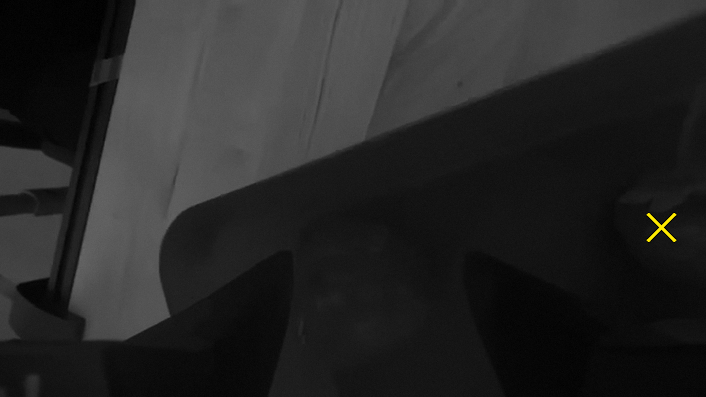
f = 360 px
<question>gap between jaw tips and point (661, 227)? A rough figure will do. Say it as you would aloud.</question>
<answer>eight centimetres</answer>
